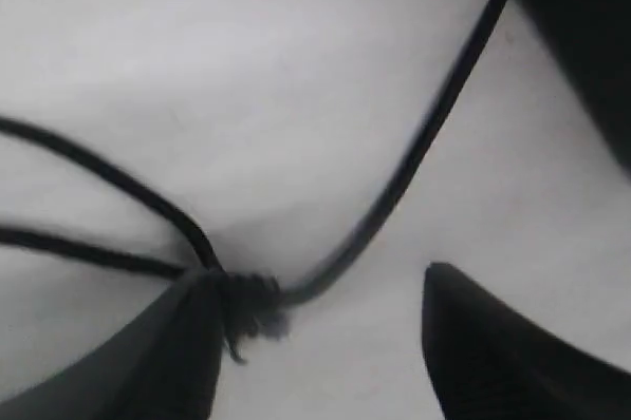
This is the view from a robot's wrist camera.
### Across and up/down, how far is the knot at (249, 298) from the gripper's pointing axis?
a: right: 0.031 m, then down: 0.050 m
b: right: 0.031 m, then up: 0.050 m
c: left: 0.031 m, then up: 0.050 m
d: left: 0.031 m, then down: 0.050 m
d

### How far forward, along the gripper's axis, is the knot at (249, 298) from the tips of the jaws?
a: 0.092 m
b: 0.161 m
a

